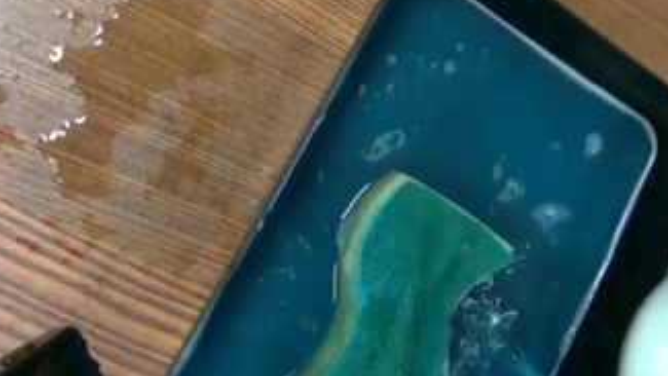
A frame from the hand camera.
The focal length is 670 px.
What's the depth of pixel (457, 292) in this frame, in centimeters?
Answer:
29.6
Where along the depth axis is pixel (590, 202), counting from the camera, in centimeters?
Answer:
33.3
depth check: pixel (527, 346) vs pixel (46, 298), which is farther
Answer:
pixel (527, 346)
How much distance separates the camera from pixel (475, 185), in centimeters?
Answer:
31.9
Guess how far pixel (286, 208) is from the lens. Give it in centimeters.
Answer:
30.1
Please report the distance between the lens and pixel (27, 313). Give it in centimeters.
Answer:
28.3
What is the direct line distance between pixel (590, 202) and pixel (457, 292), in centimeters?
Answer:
9.4
